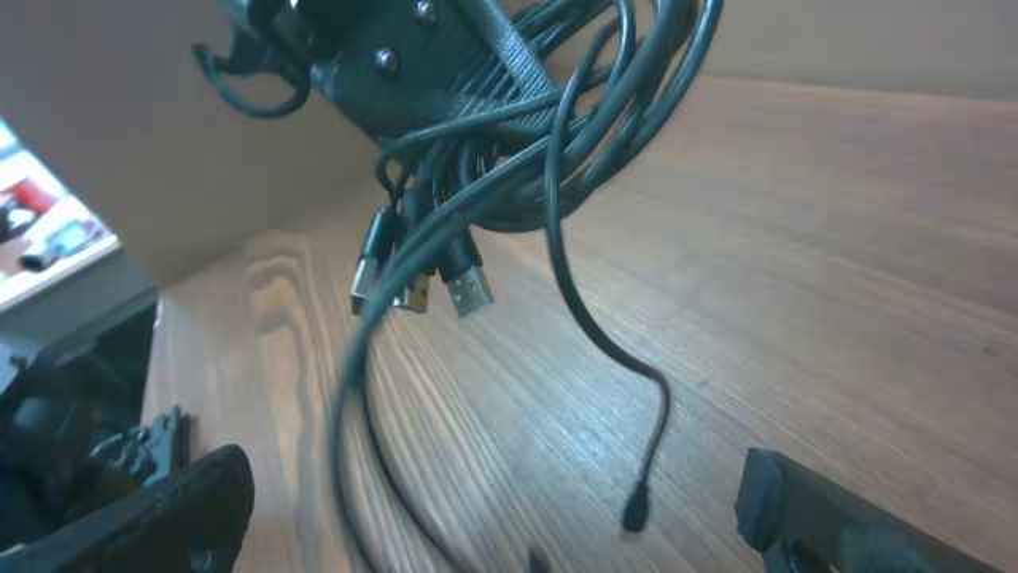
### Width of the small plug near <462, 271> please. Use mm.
12

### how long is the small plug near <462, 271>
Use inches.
0.8

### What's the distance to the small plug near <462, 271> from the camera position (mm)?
153

